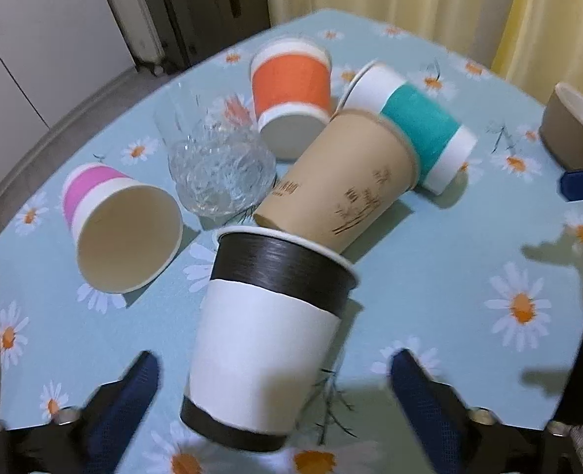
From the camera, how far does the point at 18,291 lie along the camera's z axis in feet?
0.645

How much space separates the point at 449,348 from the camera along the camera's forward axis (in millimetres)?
161

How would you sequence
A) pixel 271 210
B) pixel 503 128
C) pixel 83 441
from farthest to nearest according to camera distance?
pixel 503 128 → pixel 271 210 → pixel 83 441

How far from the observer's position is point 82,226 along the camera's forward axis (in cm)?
13.6

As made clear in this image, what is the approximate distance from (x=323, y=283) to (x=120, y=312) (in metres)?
0.149

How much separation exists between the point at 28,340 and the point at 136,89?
1.299 meters

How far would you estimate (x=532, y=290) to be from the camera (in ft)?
0.567

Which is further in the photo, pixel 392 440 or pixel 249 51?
pixel 249 51

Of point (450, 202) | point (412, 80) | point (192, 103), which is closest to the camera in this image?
point (192, 103)

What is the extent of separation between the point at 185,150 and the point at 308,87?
0.322 ft

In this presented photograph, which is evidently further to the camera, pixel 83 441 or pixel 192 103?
pixel 192 103

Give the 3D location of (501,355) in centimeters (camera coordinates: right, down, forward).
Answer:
(13.9, 7.2, 15.3)

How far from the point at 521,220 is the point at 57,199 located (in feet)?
1.431

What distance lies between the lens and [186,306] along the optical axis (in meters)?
0.185

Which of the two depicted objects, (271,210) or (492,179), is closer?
(271,210)

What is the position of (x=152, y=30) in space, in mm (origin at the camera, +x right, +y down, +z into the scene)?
(-547, -874, 947)

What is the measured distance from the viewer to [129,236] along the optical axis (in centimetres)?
16.5

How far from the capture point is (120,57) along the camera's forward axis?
107.7 centimetres

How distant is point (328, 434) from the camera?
0.465ft

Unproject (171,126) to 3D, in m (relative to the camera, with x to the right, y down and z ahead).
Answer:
(-0.078, -0.076, 0.183)

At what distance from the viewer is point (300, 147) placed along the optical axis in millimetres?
223

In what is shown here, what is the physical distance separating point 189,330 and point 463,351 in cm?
17.3

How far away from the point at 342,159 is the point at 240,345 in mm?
106
